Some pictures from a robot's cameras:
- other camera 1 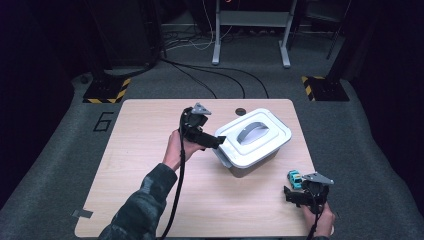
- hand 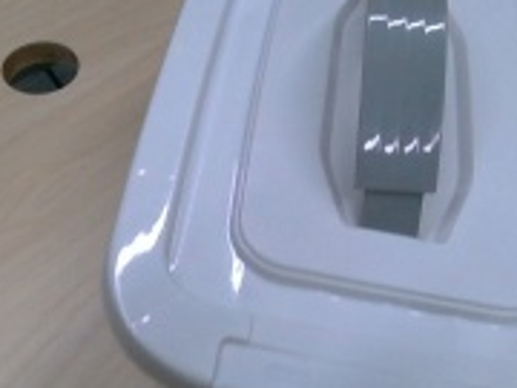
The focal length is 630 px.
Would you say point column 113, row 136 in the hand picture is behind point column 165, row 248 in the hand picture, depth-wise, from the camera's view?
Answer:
Yes
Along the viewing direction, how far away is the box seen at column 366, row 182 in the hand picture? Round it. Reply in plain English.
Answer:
It's about 19 cm away.
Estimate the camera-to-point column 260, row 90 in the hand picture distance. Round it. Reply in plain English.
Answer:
I'd estimate 23 cm.
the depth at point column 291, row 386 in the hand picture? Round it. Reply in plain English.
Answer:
Maybe 16 cm.
